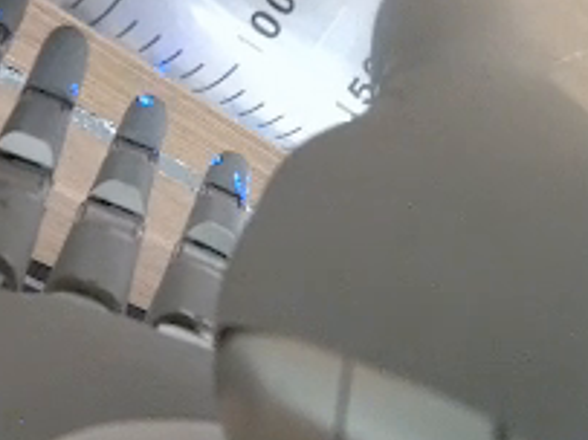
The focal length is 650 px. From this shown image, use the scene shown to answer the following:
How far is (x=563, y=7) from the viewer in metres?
0.179

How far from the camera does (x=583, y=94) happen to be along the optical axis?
0.690ft

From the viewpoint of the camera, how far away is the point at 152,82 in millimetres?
243

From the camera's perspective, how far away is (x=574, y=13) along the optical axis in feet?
0.591

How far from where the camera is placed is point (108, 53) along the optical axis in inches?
9.07
